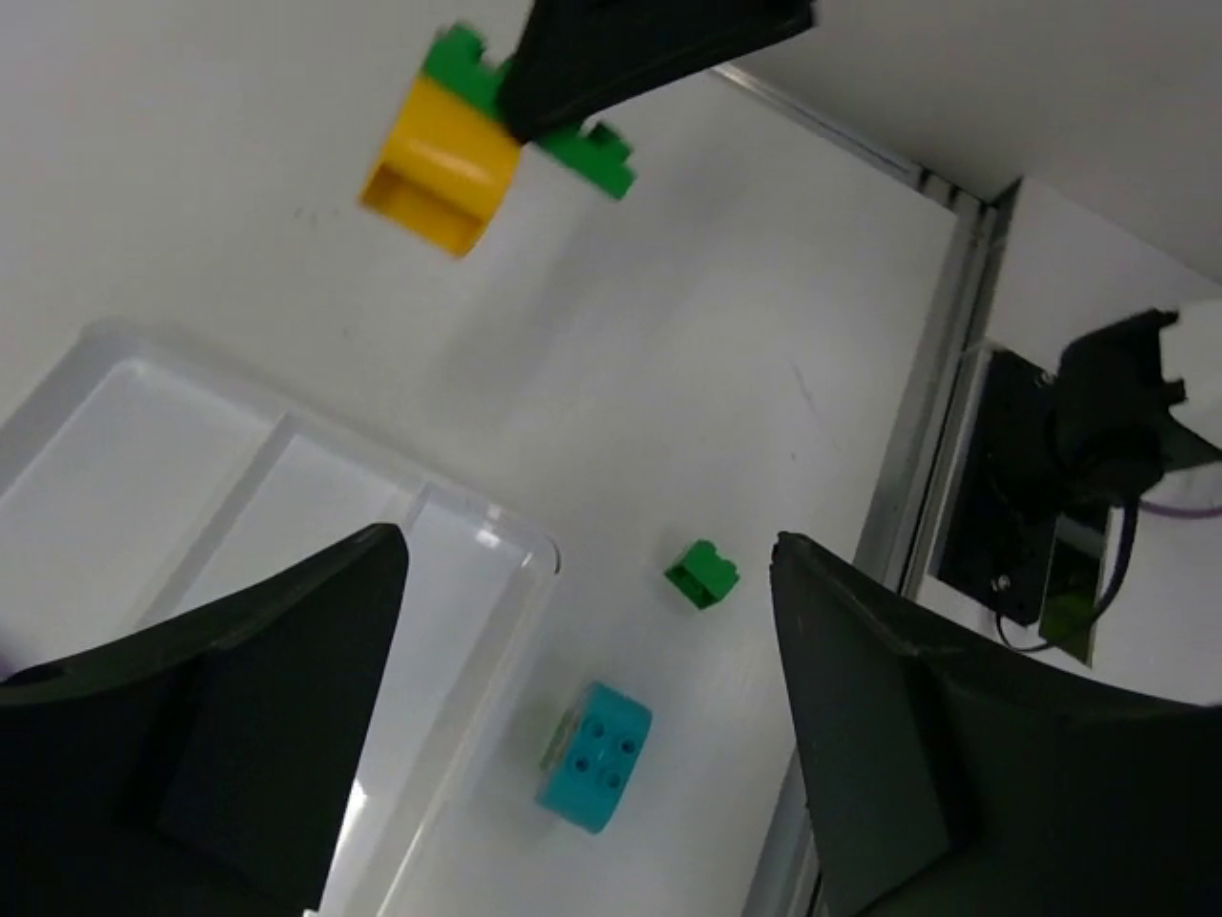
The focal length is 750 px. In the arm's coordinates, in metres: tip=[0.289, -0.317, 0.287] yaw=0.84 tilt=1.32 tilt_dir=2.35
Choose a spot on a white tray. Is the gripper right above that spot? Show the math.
White tray: pixel (167, 482)
Going straight down, the gripper lands at: (484, 707)
Offset right in the image ≈ -0.174 m
Offset up in the image ≈ 0.104 m
Image right, in the arm's axes = (cos(yaw), sin(yaw)) = (cos(0.84), sin(0.84)) = (0.667, 0.745)
Image up, in the arm's axes = (-sin(yaw), cos(yaw)) = (-0.745, 0.667)
Move = offset right × image right + offset up × image up = -0.174 × (0.667, 0.745) + 0.104 × (-0.745, 0.667) = (-0.194, -0.060) m
Goal = tip + move = (0.289, -0.317) + (-0.194, -0.060) = (0.095, -0.377) m
Distance to move = √((-0.194)² + (-0.060)²) = 0.203 m
Lined up (within 0.02 m)? 0.203 ≥ 0.02, so no
